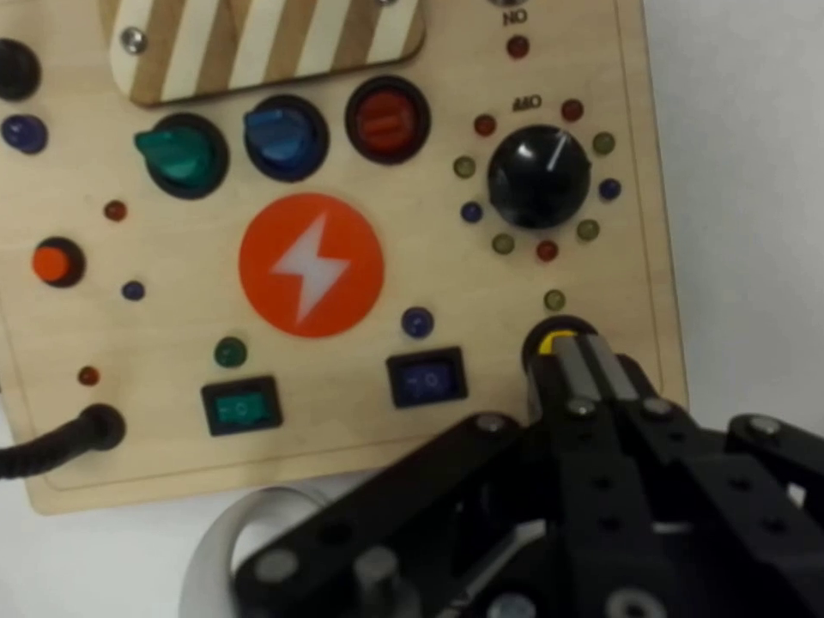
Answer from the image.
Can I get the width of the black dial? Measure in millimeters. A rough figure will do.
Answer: about 26 mm
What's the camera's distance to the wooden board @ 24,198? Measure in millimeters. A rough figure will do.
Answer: about 175 mm
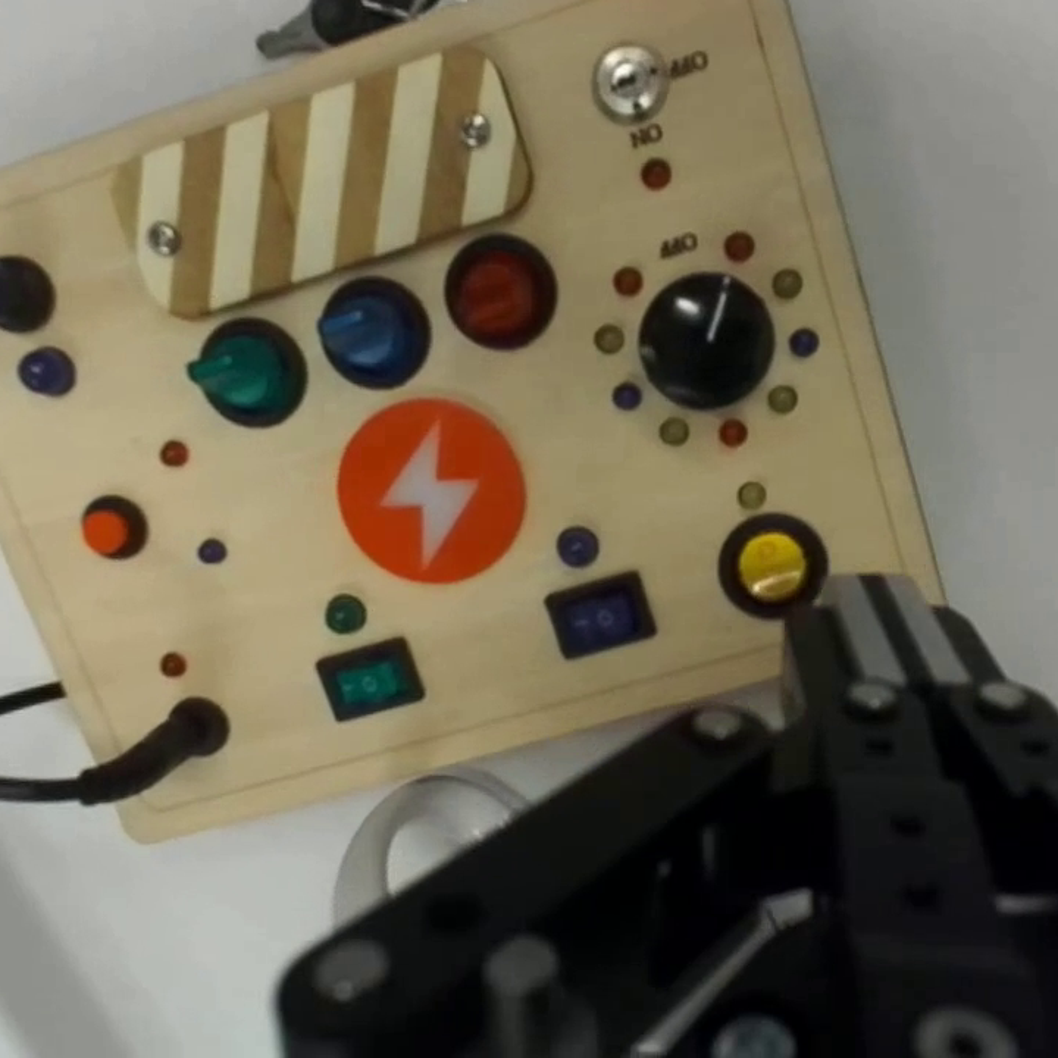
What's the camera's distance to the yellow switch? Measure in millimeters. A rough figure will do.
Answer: about 225 mm
